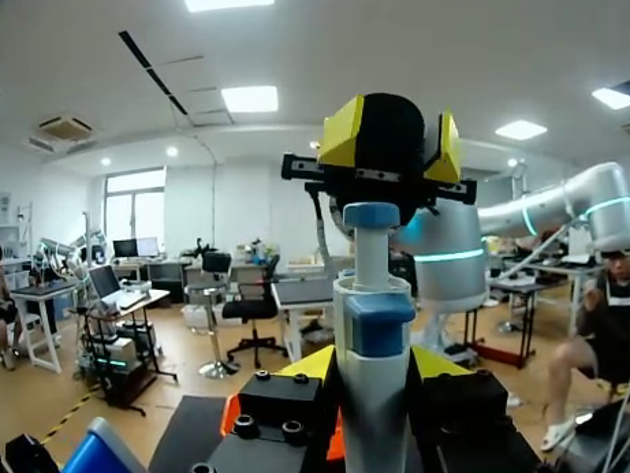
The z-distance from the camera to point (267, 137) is 4.05 m.
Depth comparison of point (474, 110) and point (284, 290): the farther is point (474, 110).
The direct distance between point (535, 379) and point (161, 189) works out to 6.31 m.
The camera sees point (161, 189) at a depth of 5.19 m.
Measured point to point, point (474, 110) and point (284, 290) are 3.08 m apart.
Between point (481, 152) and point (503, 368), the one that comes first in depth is point (503, 368).
